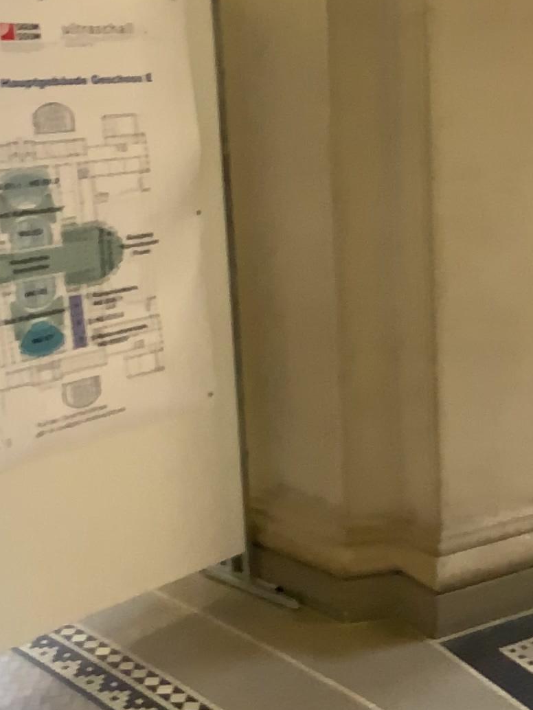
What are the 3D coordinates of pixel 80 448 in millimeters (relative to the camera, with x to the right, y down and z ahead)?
(-515, 258, 3109)

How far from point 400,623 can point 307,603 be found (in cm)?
31

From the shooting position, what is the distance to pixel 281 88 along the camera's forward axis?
328cm

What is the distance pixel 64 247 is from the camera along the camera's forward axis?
299 centimetres

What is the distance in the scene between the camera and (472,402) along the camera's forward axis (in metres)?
3.28

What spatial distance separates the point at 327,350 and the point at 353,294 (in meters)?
0.19

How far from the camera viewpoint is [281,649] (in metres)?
3.21

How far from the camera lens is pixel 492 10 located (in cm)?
307

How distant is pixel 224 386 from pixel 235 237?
48 centimetres

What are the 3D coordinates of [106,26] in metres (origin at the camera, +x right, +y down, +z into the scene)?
(-0.44, -0.89, 2.97)

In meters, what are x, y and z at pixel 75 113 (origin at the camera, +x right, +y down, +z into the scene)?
(-0.51, -0.65, 2.94)

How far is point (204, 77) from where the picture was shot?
10.8 ft

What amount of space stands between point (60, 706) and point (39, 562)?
38 centimetres

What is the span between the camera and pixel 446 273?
10.4 ft

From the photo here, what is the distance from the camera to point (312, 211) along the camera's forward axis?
128 inches

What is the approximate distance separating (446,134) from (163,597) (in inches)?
65.2

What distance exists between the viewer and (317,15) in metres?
3.09
